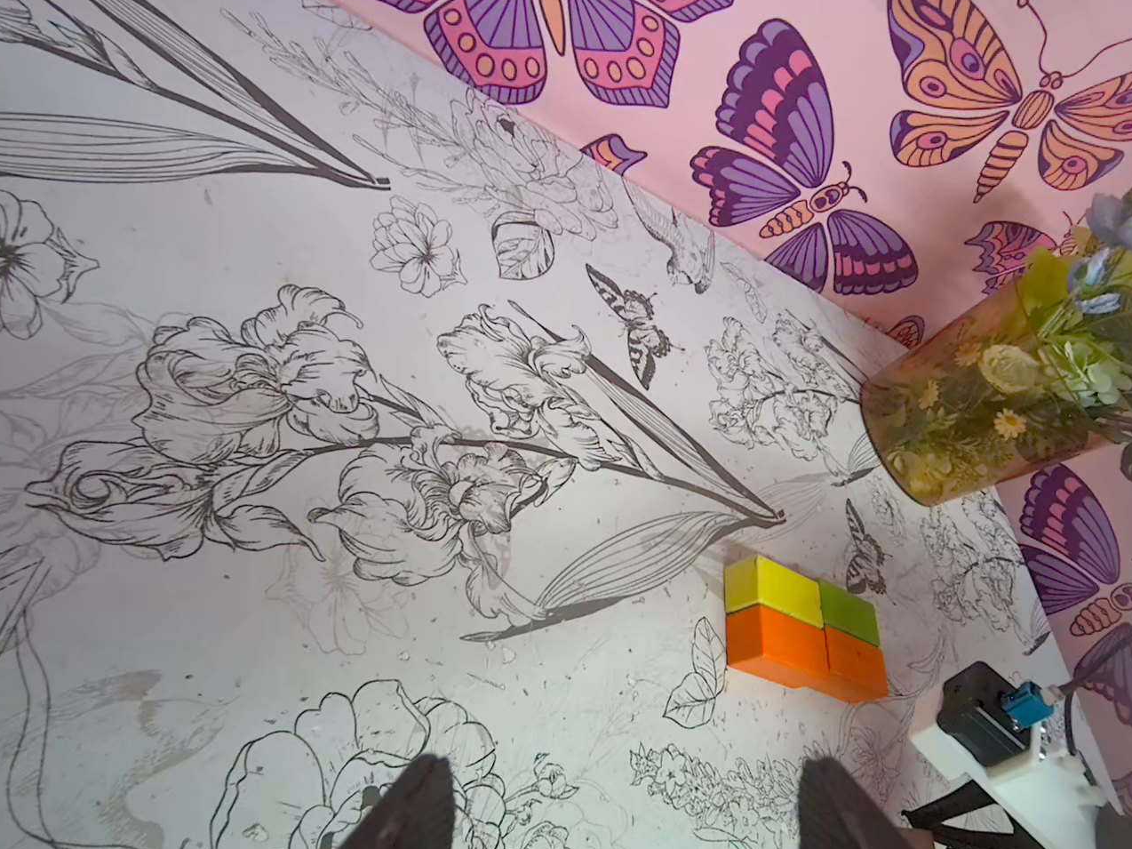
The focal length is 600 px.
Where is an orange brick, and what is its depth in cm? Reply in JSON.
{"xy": [775, 645], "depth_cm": 35.0}
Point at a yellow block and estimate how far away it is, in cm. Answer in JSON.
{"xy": [757, 582], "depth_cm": 36.6}
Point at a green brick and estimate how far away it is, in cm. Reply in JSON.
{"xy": [846, 612], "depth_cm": 40.9}
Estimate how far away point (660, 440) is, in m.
0.409
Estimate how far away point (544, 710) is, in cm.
27.9
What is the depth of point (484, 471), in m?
0.312
